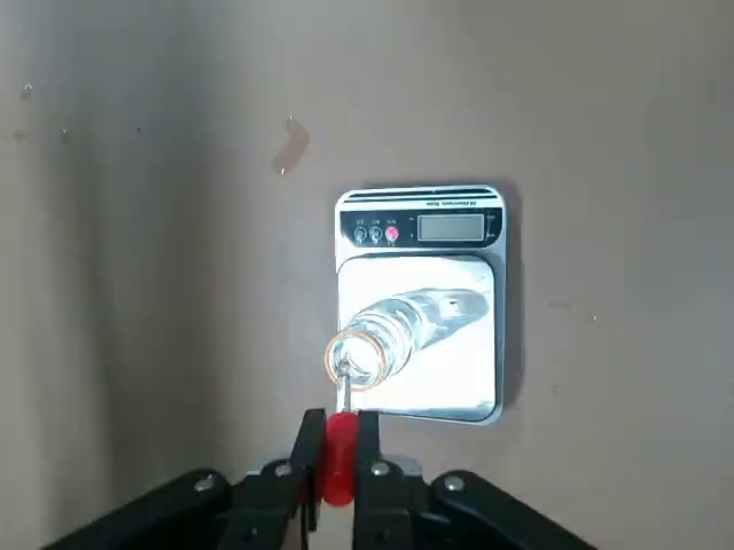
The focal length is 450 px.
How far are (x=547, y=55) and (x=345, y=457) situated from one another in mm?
349

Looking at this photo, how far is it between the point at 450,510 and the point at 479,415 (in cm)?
29.1

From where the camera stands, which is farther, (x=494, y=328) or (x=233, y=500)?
(x=494, y=328)

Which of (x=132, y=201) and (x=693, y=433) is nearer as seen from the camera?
(x=693, y=433)

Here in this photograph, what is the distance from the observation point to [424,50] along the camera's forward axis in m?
0.38

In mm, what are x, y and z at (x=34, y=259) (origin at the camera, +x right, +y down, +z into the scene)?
(-424, -22, 560)

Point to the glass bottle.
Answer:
[374, 343]

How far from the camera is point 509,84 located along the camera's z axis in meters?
0.36

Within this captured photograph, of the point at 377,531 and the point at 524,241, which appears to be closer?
the point at 377,531

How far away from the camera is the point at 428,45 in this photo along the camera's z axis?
37.7 centimetres

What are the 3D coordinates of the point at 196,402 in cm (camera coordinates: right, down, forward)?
(-19.6, 14.4, 50.5)

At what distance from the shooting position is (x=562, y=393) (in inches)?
14.90

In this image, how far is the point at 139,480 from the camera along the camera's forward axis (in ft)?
1.80

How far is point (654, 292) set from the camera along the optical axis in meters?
0.35

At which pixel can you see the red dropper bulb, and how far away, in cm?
[341,458], 13.4 cm

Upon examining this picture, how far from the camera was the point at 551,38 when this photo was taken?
0.35 meters

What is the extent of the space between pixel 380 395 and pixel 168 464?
0.31 m

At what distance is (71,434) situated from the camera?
1.900 ft

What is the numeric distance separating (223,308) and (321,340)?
11.8cm
